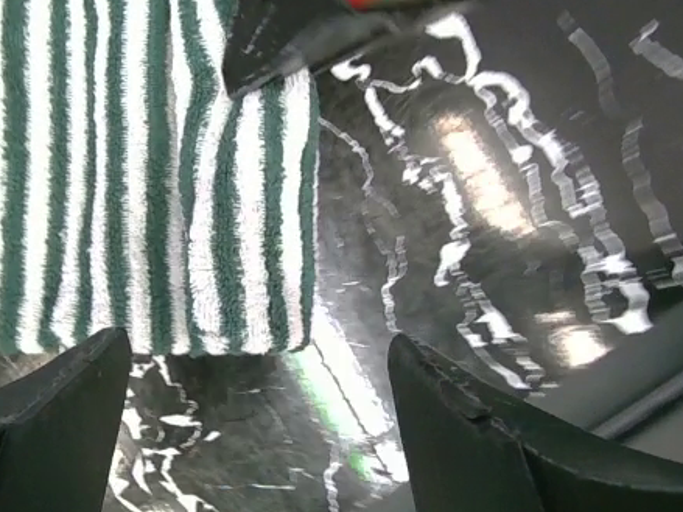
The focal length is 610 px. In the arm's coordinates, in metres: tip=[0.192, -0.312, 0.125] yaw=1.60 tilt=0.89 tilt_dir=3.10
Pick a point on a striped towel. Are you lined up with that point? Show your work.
Striped towel: at (17, 167)
Where the gripper would land if it went straight down: (237, 323)
Gap right in the image ≈ -0.090 m
Gap up in the image ≈ 0.064 m
Image right, in the arm's axes = (cos(yaw), sin(yaw)) = (cos(1.60), sin(1.60)) = (-0.029, 1.000)
Image up, in the arm's axes = (-sin(yaw), cos(yaw)) = (-1.000, -0.029)
Move = gap right * image right + gap up * image up = -0.090 * (-0.029, 1.000) + 0.064 * (-1.000, -0.029) = (-0.061, -0.092) m
New position = tip + move = (0.192, -0.312) + (-0.061, -0.092) = (0.131, -0.404) m
Distance to move = sqrt((-0.061)^2 + (-0.092)^2) = 0.110 m
Lined up (within 0.02 m)? 0.110 >= 0.02, so no
